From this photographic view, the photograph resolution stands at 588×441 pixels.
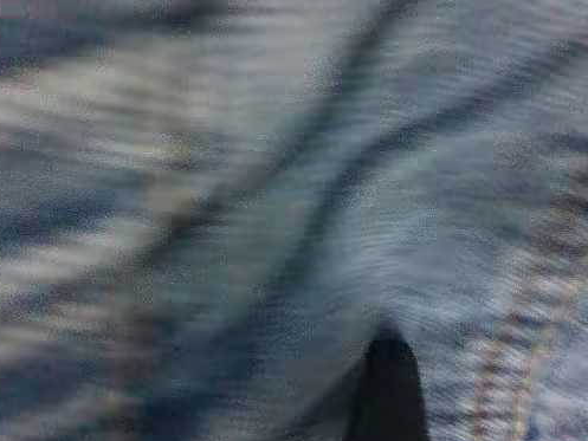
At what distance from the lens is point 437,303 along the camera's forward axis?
11.9 centimetres

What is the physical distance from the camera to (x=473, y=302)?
12.1 cm

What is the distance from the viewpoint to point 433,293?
0.389 ft

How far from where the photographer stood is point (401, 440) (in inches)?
3.63

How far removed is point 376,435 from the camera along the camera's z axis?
93mm

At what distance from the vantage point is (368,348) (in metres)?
0.12

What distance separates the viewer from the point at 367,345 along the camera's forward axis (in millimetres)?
120

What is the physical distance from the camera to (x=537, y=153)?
0.365 ft

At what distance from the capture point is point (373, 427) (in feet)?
0.31
